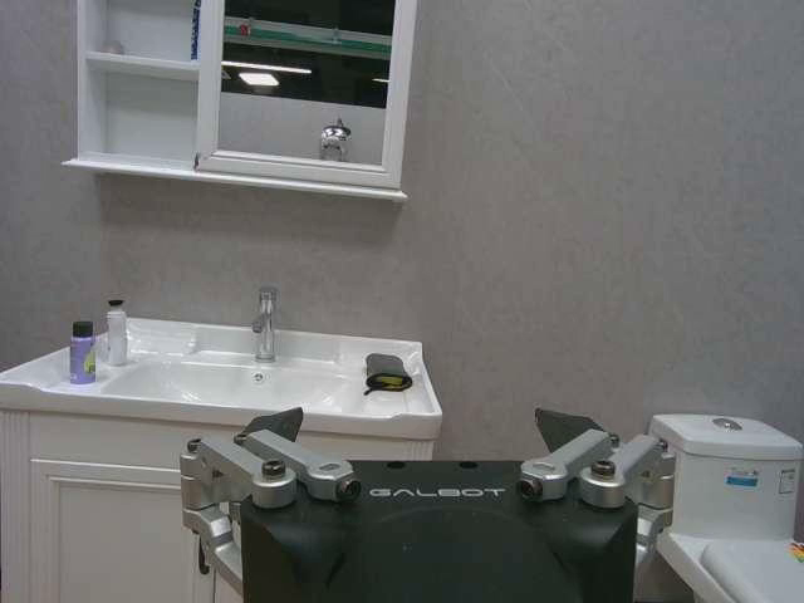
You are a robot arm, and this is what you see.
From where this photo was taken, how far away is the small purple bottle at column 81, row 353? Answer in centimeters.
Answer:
roughly 93 centimeters
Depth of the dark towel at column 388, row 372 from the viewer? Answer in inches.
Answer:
roughly 43 inches
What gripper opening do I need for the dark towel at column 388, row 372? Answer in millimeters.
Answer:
roughly 91 millimeters
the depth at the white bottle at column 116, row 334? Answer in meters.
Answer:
roughly 1.05 meters
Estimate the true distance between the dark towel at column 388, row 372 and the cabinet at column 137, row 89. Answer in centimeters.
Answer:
roughly 89 centimeters
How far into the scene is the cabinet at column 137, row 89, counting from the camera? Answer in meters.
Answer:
roughly 1.15 meters
